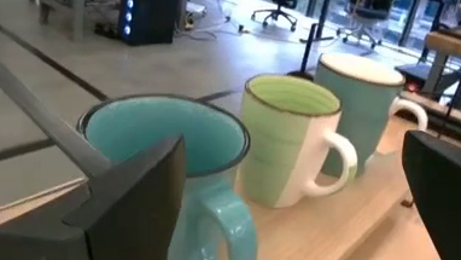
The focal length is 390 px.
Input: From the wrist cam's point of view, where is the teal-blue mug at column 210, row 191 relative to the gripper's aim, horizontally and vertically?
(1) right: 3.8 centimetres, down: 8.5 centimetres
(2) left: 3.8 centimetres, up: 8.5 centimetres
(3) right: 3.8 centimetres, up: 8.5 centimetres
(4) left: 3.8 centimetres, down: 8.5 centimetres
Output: 4
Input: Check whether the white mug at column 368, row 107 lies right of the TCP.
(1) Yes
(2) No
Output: 1
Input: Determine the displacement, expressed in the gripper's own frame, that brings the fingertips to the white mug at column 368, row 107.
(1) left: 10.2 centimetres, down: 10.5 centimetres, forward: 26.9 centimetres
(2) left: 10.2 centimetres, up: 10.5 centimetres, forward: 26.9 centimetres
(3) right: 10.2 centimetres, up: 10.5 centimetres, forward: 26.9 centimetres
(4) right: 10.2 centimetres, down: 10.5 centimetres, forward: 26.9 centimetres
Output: 4
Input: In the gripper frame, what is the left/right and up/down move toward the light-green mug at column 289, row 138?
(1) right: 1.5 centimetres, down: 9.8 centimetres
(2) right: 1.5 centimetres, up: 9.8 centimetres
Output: 1
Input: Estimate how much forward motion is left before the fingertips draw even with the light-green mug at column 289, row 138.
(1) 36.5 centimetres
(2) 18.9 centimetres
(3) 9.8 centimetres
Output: 2
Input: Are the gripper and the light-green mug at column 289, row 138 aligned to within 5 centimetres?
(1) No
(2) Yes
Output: 1
